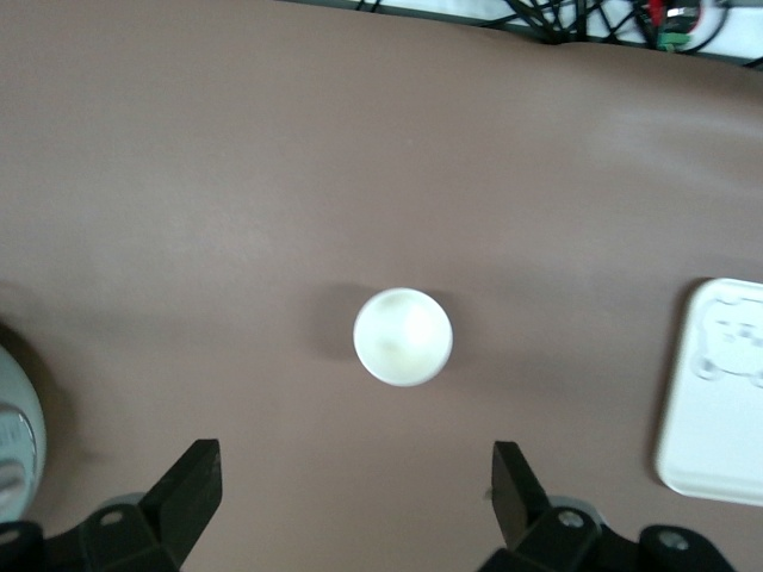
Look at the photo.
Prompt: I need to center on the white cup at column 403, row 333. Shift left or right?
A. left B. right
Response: B

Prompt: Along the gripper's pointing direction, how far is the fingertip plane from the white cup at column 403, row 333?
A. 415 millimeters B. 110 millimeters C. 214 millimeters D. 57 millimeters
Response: C

